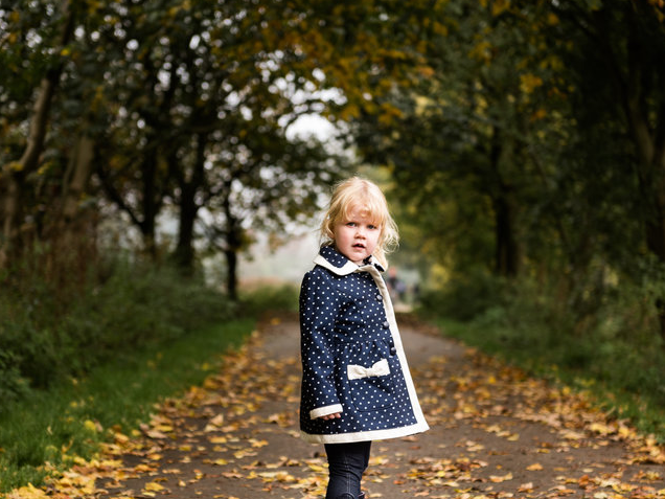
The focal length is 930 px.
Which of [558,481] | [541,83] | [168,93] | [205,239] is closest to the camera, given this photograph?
[558,481]

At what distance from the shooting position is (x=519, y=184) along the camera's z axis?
80.5ft

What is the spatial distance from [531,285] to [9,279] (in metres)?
10.8

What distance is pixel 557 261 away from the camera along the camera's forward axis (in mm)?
18506

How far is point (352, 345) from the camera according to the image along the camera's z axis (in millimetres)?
4619

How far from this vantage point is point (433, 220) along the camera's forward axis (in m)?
32.6

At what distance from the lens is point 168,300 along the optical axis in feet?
55.0

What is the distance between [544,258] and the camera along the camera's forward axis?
2084cm

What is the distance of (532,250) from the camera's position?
22772 mm

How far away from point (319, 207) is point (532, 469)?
22.3 m

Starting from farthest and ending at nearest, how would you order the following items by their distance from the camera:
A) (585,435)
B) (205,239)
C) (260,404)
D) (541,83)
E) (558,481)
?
(205,239), (541,83), (260,404), (585,435), (558,481)

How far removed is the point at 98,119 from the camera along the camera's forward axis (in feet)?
50.0

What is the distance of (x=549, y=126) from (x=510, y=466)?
9907 millimetres

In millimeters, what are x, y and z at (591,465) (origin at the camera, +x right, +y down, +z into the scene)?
(1978, 1647, 7097)

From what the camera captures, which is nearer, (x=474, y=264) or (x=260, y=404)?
(x=260, y=404)

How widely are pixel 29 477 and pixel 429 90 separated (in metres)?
15.3

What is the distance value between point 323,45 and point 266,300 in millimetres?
21678

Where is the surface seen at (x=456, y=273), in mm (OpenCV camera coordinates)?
(4347, 848, 32698)

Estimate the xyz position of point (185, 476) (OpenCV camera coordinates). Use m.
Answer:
(-1.08, 1.67, 6.78)

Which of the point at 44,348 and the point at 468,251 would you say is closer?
the point at 44,348

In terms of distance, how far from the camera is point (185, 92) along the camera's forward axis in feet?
70.7

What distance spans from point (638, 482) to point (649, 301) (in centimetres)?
482

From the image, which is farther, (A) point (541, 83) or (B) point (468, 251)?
(B) point (468, 251)
